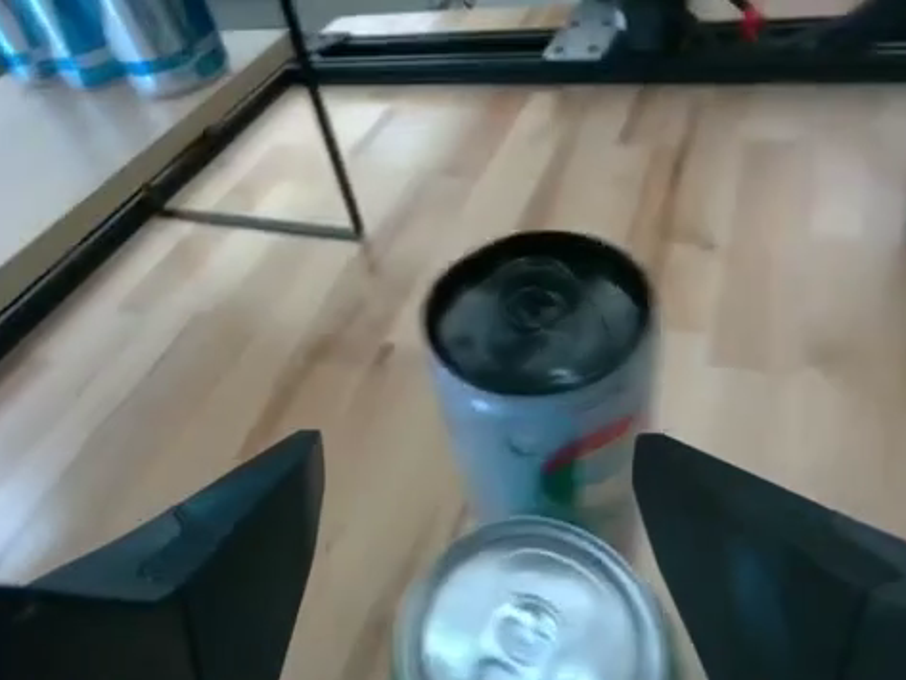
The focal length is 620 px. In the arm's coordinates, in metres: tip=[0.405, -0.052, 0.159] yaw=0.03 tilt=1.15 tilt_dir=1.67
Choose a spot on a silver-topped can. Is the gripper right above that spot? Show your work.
Silver-topped can: at (529, 617)
Going straight down, the gripper lands at: (497, 567)
Offset right in the picture ≈ 0.006 m
Offset up in the picture ≈ -0.012 m
Picture right, in the arm's axes = (cos(yaw), sin(yaw)) = (cos(0.03), sin(0.03)) = (1.000, 0.030)
Picture up, in the arm's axes = (-sin(yaw), cos(yaw)) = (-0.030, 1.000)
Move = offset right · picture right + offset up · picture up = 0.006 · (1.000, 0.030) + (-0.012) · (-0.030, 1.000) = (0.006, -0.012) m
Target = tip + move = (0.405, -0.052) + (0.006, -0.012) = (0.411, -0.064) m
Distance to move = √(0.006² + (-0.012)²) = 0.013 m
Lined up (within 0.02 m)? 0.013 < 0.02, so yes
